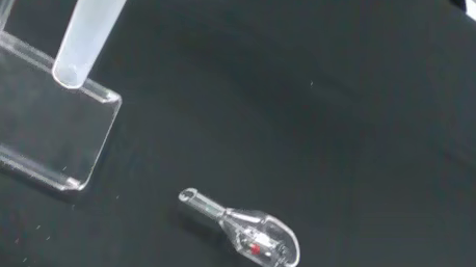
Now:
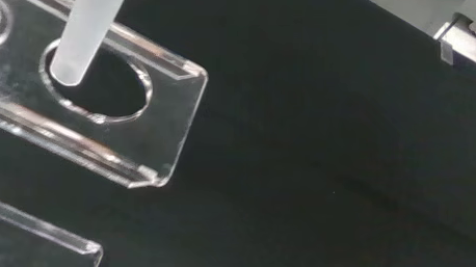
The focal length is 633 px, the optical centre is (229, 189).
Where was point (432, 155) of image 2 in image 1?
[395, 63]
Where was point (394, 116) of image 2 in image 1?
[364, 27]
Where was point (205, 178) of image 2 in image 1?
[203, 55]
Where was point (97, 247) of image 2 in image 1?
[116, 97]
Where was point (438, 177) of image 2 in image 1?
[399, 82]
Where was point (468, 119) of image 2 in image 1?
[426, 38]
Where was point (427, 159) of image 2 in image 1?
[391, 66]
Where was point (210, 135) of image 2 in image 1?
[207, 20]
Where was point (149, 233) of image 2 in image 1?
[158, 92]
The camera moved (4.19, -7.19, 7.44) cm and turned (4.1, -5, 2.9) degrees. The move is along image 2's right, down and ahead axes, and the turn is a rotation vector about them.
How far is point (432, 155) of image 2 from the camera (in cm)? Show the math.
In image 1: (395, 63)
Lens distortion: small
With the camera's turn undone = (395, 63) rotated by (-4.1, 5, -2.9) degrees = (448, 97)
Shift in y = 97 - 155 = -58 px
Pixels from centre = 97 - 189 = -92 px
Depth = (focal length * move down - pixels from centre * move ahead) / shift = (633 * (-7.19) - (-92) * 7.44) / (-58) = (-4551.27 - (-684.48)) / (-58) = -3866.79 / (-58) = 66.7 cm
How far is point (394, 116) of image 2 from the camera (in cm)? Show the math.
In image 1: (364, 27)
Lens distortion: small
With the camera's turn undone = (364, 27) rotated by (-4.1, 5, -2.9) degrees = (413, 63)
Shift in y = 63 - 116 = -53 px
Pixels from centre = 63 - 189 = -126 px
Depth = (focal length * move down - pixels from centre * move ahead) / shift = (633 * (-7.19) - (-126) * 7.44) / (-53) = (-4551.27 - (-937.44)) / (-53) = -3613.83 / (-53) = 68.2 cm
